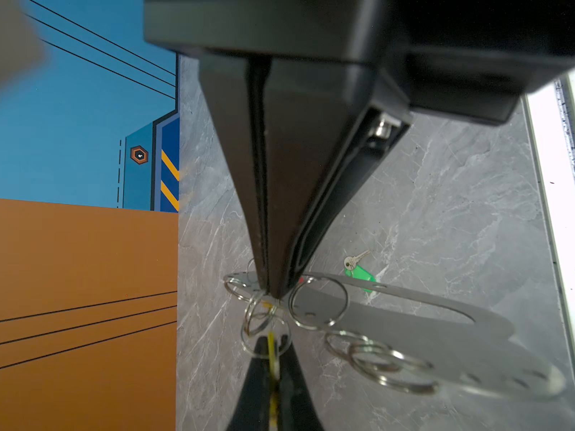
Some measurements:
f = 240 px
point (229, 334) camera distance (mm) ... 510
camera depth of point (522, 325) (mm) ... 251
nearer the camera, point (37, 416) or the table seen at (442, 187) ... table seen at (442, 187)
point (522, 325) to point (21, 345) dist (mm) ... 737
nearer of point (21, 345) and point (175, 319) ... point (21, 345)
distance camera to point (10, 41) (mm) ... 439
